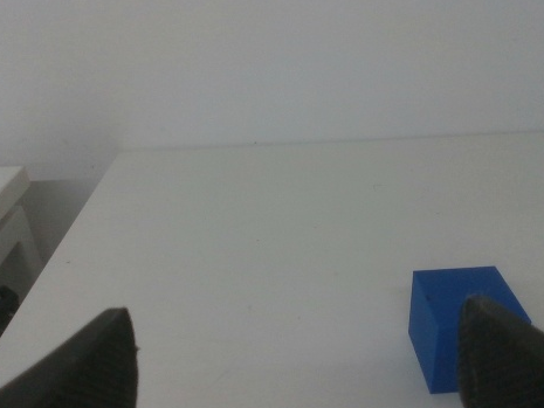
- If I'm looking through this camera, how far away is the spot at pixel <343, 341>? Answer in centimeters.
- 34.7 centimetres
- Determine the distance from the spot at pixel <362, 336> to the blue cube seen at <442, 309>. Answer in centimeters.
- 7.7 centimetres
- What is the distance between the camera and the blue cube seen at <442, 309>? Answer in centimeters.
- 28.7 centimetres
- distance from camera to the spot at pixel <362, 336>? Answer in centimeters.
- 35.0 centimetres
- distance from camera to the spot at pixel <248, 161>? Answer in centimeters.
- 61.1 centimetres
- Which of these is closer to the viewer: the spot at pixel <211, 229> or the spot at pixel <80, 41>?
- the spot at pixel <211, 229>
